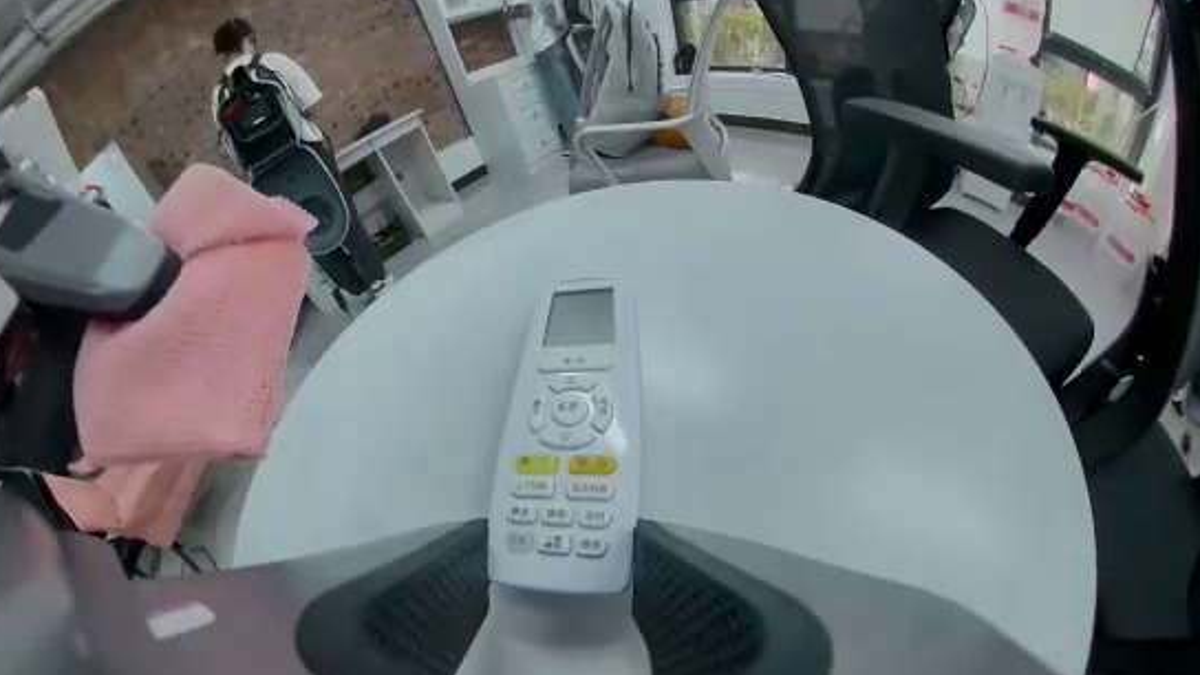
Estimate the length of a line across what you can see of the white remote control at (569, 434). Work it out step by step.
Physical size ~ 5.1 cm
Edge pixels: (506, 427), (640, 442)
Size in pixels = sqrt((640 - 506)**2 + (442 - 427)**2) = 135 px
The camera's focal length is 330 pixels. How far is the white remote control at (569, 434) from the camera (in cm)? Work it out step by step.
Depth = focal length * physical size / size in pixels = 330 * 5.1 / 135 = 12.5 cm
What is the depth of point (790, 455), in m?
0.12
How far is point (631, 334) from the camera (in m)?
0.14
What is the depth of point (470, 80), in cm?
209.7
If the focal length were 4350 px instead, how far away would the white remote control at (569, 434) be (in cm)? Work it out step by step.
Depth = focal length * physical size / size in pixels = 4350 * 5.1 / 135 = 164.3 cm
